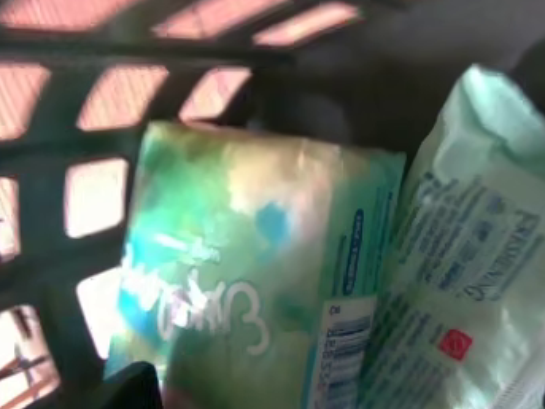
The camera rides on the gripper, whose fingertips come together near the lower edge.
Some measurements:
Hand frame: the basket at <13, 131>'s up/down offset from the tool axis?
4.6 cm up in the tool frame.
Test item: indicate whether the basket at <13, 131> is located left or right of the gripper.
Should be left.
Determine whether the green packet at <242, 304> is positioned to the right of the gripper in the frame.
No.
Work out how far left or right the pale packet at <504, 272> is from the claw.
For the pale packet at <504, 272>: 2.8 cm right.
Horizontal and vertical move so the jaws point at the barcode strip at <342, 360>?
Shift it 0.0 cm left and 1.0 cm up.
